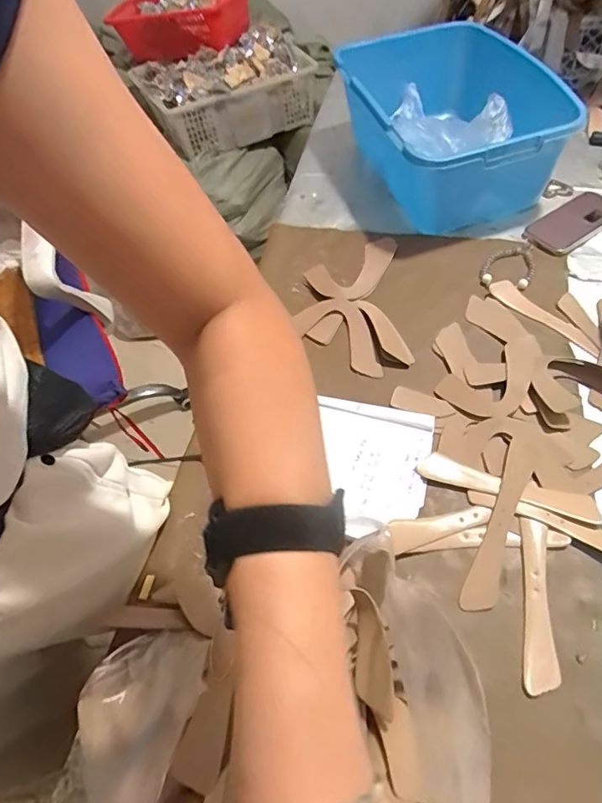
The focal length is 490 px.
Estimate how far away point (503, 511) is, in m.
0.516
